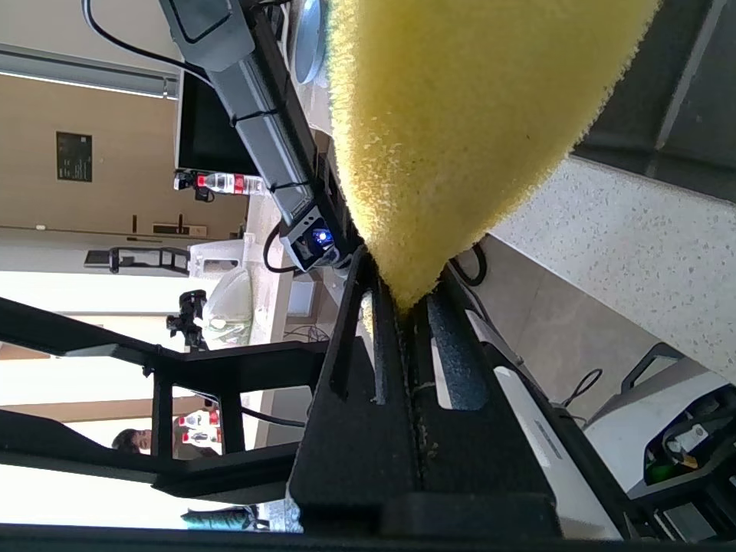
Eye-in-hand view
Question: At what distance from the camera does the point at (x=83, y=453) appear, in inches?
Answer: About 9.1in

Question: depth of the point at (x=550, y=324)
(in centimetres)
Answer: About 169.6cm

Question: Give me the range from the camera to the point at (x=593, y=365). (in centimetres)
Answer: About 150.8cm

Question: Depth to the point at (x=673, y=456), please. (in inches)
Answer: About 40.8in

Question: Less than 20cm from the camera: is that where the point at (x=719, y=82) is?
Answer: No

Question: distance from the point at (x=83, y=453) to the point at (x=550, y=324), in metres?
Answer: About 1.649m

